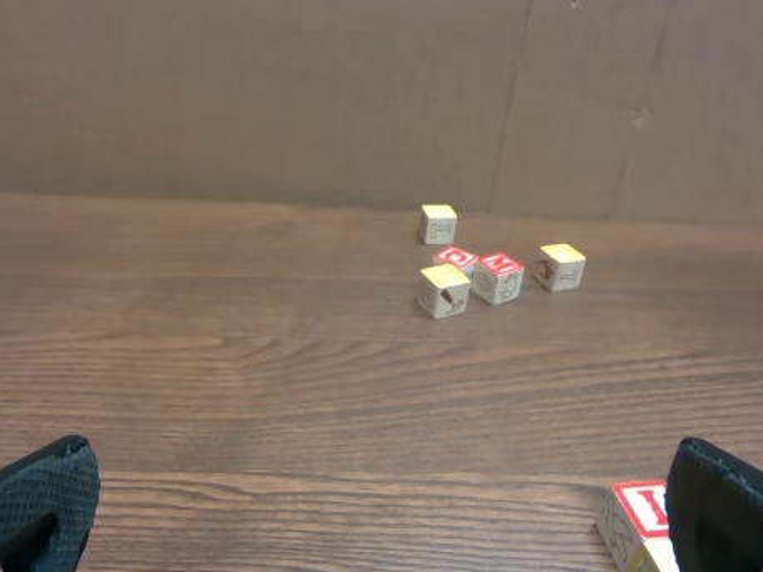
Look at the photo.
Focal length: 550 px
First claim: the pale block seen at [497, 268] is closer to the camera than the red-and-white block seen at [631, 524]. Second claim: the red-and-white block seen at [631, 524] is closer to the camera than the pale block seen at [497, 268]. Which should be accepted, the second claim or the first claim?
the second claim

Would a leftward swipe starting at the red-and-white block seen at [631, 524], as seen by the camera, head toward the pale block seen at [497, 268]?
yes

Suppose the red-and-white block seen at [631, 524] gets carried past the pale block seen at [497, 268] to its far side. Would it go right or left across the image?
left

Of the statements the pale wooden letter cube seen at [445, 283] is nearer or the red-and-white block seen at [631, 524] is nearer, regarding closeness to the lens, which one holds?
the red-and-white block is nearer

